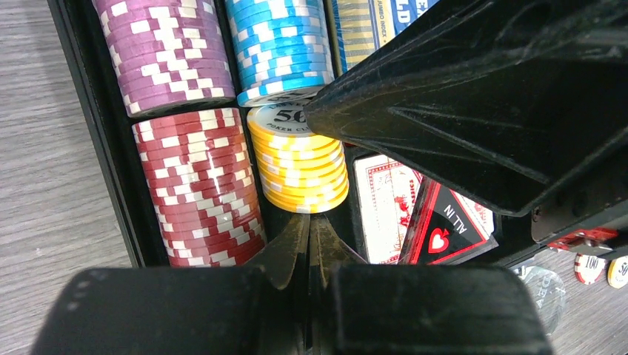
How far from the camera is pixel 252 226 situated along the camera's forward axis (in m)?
0.125

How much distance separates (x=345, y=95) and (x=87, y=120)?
8.7 centimetres

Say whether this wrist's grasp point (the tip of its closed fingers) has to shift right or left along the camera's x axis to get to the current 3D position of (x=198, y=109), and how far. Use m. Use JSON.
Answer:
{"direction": "left", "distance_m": 0.040}

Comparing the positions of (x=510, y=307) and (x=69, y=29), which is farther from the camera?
(x=69, y=29)

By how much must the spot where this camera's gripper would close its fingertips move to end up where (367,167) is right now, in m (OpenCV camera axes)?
(0.030, -0.024, 0.012)

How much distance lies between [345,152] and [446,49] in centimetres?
8.5

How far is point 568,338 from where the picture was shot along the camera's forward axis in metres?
0.289

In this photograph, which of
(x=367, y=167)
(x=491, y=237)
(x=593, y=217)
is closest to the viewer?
(x=593, y=217)

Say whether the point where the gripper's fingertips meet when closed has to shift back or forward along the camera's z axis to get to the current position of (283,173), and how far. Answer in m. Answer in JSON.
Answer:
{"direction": "back", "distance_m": 0.019}

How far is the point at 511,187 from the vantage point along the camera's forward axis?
0.338 ft

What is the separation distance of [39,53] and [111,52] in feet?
0.159

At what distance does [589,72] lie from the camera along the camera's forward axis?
0.223ft

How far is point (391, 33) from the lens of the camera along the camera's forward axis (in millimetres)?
155

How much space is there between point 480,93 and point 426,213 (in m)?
0.098

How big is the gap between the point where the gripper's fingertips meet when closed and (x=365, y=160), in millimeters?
41

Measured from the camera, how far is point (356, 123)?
0.109 m

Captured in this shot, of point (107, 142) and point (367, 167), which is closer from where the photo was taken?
point (107, 142)

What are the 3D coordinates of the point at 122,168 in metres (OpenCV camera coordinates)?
(-0.069, -0.003, 0.115)

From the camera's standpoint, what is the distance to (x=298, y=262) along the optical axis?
84 mm

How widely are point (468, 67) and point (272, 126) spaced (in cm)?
8.0

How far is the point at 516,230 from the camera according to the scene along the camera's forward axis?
0.684 ft

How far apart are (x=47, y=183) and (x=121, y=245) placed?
1.54 inches

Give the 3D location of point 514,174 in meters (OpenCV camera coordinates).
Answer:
(0.065, -0.001, 0.103)

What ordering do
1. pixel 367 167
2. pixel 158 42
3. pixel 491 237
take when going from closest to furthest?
pixel 158 42
pixel 367 167
pixel 491 237

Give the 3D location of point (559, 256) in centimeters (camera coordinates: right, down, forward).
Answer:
(21.0, 6.7, 27.1)

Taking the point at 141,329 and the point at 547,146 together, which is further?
the point at 547,146

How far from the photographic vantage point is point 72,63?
0.104m
